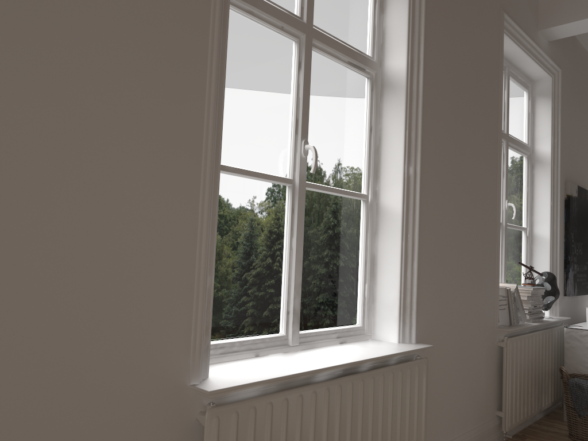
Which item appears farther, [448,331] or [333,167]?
[448,331]

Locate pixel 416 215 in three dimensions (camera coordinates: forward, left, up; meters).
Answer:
(2.33, -0.56, 0.02)

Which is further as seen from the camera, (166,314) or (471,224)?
(471,224)

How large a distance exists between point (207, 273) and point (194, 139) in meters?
0.38

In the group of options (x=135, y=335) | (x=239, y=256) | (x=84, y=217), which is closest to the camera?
(x=84, y=217)

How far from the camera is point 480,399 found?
112 inches

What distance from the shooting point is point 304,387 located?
164cm

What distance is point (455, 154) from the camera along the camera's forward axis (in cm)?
264

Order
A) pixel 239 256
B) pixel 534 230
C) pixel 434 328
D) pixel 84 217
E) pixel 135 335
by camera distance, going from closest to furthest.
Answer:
pixel 84 217
pixel 135 335
pixel 239 256
pixel 434 328
pixel 534 230

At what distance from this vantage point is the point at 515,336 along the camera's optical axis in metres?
3.03

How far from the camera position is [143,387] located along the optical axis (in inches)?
51.3

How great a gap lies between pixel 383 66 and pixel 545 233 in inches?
89.4

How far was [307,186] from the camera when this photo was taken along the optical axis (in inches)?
81.5

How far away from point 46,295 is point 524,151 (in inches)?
146

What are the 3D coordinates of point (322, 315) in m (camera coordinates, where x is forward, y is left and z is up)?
(2.16, -0.12, -0.40)

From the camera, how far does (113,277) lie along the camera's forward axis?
4.10 ft

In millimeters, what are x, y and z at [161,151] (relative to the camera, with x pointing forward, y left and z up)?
(1353, 352, 182)

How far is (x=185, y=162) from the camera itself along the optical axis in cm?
141

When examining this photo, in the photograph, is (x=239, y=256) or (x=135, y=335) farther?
(x=239, y=256)

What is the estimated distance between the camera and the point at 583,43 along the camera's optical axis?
453cm

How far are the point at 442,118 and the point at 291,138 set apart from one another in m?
0.92

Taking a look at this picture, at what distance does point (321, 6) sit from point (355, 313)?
1.37 meters

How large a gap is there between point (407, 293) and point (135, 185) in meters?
1.43
